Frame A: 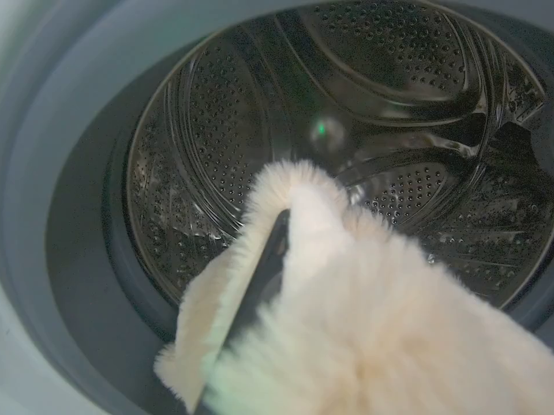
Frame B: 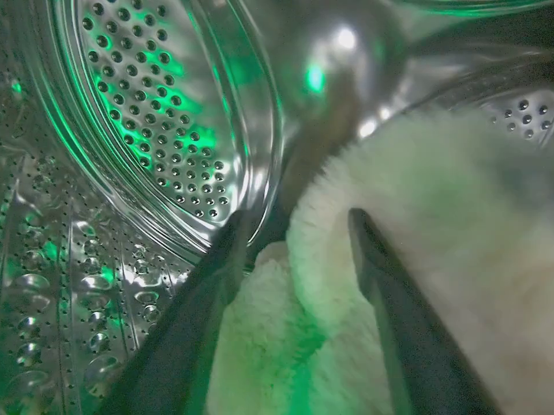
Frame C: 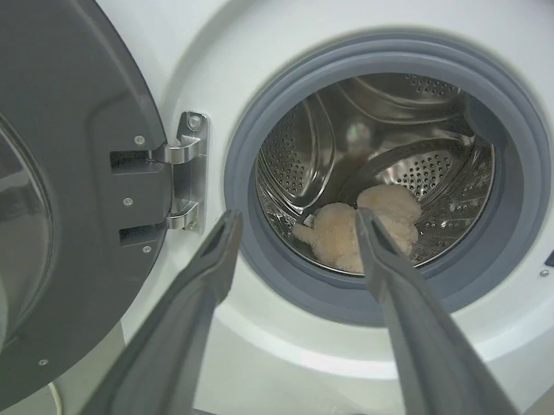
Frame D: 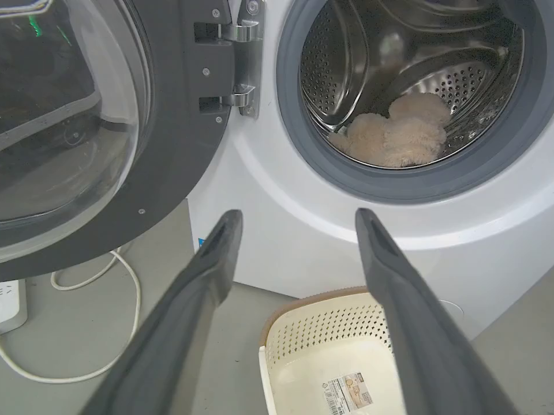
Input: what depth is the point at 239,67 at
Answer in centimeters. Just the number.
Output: 35.7
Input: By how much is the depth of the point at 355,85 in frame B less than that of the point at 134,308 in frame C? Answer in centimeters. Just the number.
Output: 16.8
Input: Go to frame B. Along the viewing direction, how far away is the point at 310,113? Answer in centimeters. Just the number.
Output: 25.2
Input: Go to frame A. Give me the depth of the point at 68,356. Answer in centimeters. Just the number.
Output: 15.1
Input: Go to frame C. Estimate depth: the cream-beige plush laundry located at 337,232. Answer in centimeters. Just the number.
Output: 52.0
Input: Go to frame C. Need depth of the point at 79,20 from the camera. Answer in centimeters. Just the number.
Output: 18.4
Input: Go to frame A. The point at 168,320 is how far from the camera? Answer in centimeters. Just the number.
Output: 21.8
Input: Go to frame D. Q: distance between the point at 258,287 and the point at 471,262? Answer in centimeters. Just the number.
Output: 41.1
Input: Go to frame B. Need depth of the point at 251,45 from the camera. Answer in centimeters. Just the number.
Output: 22.7
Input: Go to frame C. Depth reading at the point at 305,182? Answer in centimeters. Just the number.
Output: 70.0
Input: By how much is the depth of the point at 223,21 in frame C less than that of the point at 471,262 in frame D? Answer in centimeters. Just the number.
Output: 19.0
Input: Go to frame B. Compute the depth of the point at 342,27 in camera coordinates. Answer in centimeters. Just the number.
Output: 22.1
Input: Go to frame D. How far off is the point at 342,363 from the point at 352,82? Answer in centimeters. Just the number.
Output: 62.9
